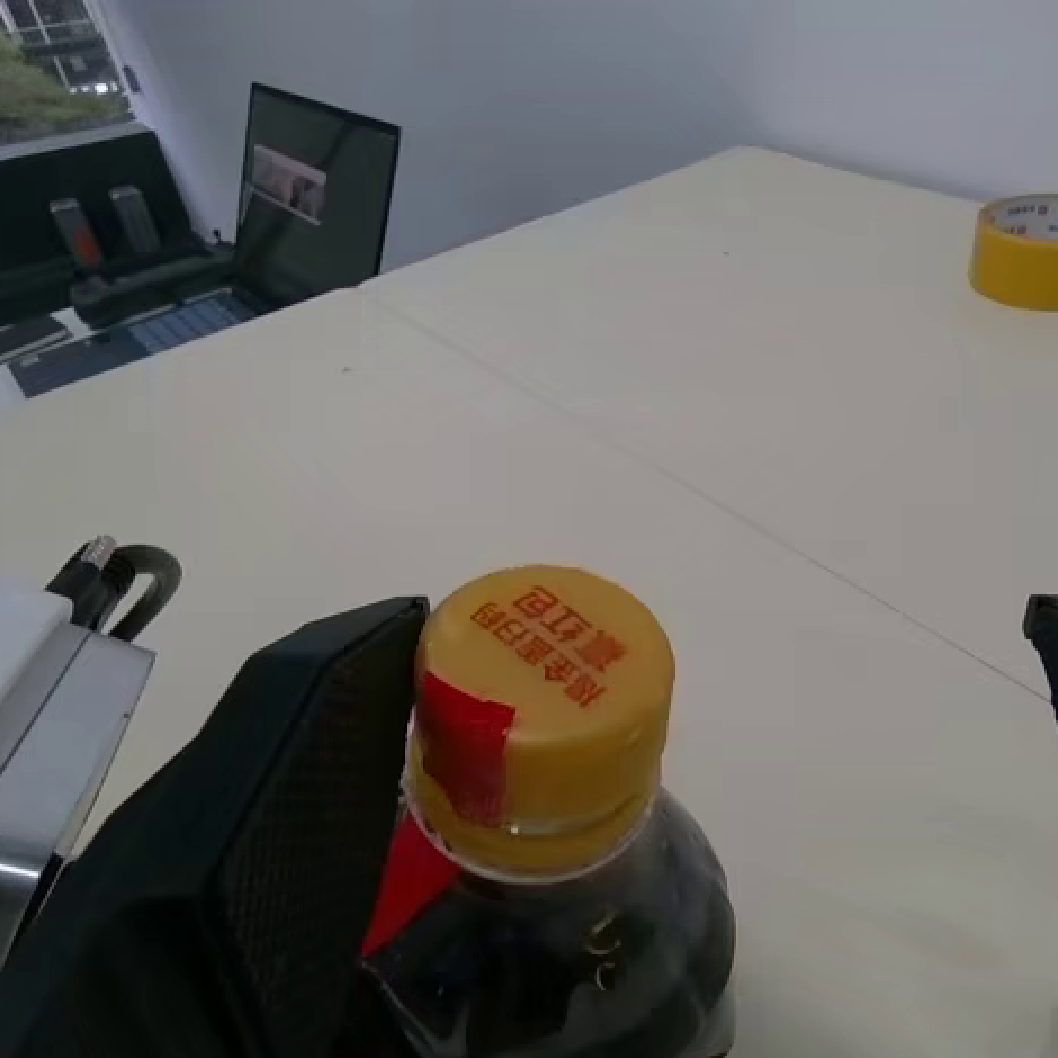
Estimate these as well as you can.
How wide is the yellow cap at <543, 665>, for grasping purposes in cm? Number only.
2.5
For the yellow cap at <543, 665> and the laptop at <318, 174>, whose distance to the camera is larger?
laptop
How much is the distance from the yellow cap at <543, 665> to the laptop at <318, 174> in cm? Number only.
95.8
